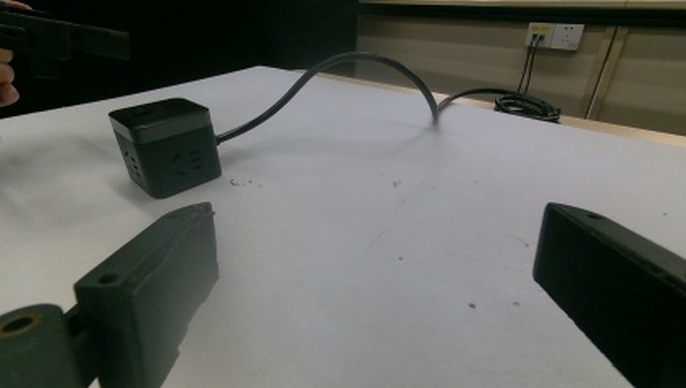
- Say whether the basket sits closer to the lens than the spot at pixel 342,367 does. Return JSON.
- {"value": null}
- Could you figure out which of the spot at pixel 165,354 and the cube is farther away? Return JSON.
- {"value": "cube"}
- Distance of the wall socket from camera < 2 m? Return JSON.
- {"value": true}
